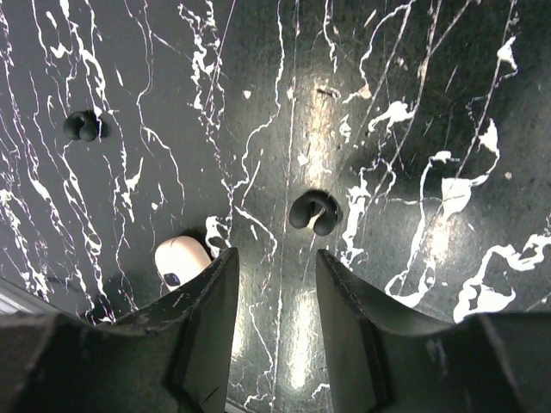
**I want to know how far the point at (407, 93) is from the camera. [cm]**
15.4 centimeters

**I want to know how far the point at (246, 54) is from the camera. [cm]**
18.2 centimeters

**I want to know how far the point at (405, 175) is from the camera. [cm]**
16.9 centimeters

**I want to know how far the point at (271, 64) is from the camera. [cm]**
17.8 centimeters

**I want to know how far the point at (65, 231) is from the camera. [cm]**
34.6 centimeters

**I want to know how far the point at (73, 42) is from the camera. [cm]**
23.7 centimeters

